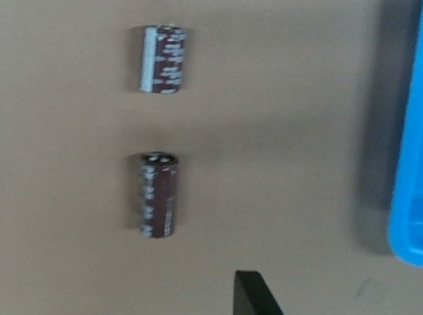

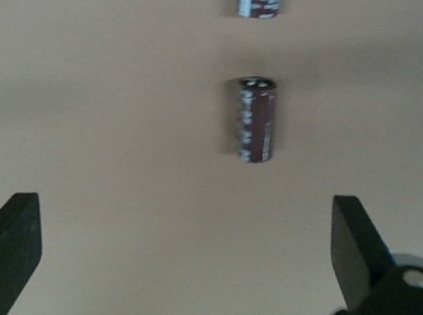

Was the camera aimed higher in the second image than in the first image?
no
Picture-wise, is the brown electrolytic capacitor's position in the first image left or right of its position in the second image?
left
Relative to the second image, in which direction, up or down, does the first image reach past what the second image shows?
up
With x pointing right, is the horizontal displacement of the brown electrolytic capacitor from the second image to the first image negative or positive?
negative
